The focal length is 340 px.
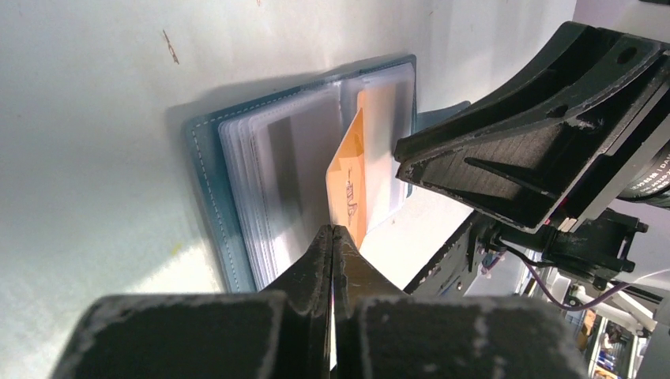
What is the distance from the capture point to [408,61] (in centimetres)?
21.8

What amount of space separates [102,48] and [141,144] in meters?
0.03

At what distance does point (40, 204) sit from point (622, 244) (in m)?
0.49

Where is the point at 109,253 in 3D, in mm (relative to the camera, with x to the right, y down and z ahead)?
(-78, 21, 115)

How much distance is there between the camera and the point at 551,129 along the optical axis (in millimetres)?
170

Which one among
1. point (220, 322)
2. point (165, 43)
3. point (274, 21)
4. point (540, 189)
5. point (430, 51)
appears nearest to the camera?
point (220, 322)

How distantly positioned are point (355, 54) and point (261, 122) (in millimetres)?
79

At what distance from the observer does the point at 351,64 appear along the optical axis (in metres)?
0.18

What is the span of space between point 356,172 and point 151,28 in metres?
0.10

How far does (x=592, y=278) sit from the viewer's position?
39.2 cm

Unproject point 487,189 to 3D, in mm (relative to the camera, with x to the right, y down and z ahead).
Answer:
(85, -1, 191)

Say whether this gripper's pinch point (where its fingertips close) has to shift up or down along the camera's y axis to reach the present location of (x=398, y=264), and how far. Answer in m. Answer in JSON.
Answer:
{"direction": "down", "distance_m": 0.047}

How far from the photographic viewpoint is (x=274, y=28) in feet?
0.46

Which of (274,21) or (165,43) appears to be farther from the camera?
(274,21)

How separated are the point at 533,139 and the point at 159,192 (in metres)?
0.18

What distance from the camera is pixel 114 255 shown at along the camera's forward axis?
117mm

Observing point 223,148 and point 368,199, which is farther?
point 368,199

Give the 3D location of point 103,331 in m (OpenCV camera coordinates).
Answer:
(-0.022, 0.013, 0.032)

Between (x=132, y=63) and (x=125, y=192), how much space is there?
0.04 meters

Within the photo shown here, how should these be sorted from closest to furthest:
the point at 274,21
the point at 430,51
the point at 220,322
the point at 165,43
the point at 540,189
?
the point at 220,322
the point at 165,43
the point at 274,21
the point at 540,189
the point at 430,51

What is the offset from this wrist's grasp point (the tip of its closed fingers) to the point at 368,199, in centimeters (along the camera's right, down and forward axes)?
(2.0, -1.3, 5.2)

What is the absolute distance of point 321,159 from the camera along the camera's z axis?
0.16 meters

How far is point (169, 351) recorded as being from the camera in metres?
0.03

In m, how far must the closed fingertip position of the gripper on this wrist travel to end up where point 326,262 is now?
0.05

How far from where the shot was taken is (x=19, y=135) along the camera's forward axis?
3.54 inches

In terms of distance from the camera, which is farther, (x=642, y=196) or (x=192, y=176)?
(x=642, y=196)

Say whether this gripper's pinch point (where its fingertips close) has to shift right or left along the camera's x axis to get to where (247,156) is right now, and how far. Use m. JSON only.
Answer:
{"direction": "left", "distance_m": 0.032}
